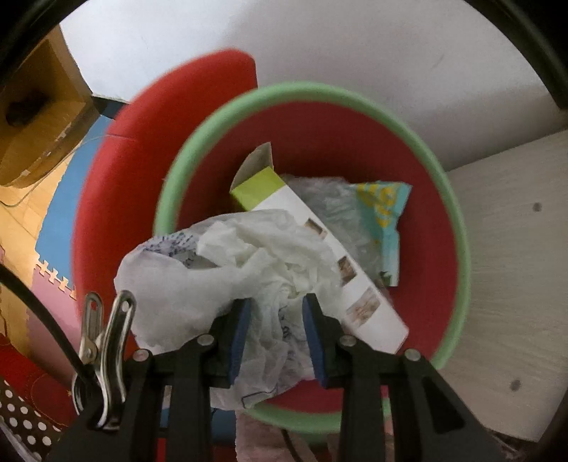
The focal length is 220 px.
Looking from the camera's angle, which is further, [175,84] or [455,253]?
[455,253]

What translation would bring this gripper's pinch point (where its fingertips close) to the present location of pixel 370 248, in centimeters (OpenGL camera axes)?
(9.0, 2.9, -6.0)

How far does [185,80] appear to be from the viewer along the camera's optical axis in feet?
0.341

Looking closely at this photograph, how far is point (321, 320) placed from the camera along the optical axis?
0.303ft

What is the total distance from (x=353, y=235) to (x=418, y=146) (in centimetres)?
10.1

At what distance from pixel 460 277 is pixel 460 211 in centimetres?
5.7

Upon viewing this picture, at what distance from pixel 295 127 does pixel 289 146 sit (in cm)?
2.2

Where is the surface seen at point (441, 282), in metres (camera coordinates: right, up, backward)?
(0.155, -0.037, -0.156)

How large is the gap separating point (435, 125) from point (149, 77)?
0.541m

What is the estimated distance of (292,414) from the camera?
0.104 m

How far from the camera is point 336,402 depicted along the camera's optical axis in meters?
0.124

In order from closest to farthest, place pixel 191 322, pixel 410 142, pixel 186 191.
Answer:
pixel 191 322, pixel 186 191, pixel 410 142

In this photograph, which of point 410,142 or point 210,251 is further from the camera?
point 410,142

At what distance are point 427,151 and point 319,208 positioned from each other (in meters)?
0.112

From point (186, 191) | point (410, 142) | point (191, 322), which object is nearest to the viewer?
point (191, 322)

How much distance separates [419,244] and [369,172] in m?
0.090

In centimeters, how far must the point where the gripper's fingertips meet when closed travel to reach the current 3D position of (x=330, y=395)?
9.2

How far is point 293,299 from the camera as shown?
0.112m

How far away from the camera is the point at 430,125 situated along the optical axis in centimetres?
22.7

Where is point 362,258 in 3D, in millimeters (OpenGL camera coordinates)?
(79, -15, -185)

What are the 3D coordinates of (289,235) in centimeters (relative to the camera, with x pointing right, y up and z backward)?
(0.8, 0.4, -11.8)

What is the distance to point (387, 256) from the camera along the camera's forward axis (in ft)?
0.635

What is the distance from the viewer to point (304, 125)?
151 millimetres

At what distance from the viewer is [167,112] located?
0.346 ft

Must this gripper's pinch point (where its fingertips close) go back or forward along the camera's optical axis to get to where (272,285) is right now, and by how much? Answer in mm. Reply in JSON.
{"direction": "back", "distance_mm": 20}

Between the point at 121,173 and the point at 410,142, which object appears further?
the point at 410,142

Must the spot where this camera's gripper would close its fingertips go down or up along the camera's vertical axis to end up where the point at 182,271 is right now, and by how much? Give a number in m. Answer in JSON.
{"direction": "up", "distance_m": 0.023}
